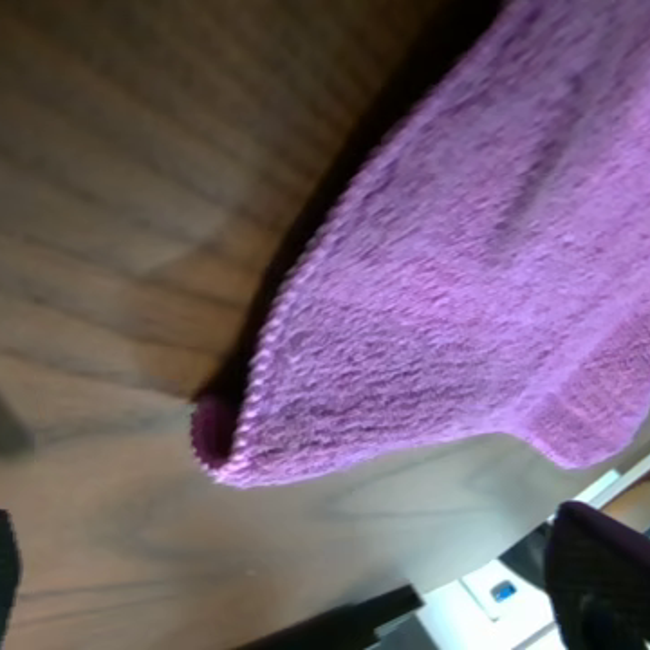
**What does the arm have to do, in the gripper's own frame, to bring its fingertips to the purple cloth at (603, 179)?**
right 7.7 centimeters, up 4.4 centimeters, forward 6.3 centimeters

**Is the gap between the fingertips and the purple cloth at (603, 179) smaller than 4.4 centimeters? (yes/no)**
no

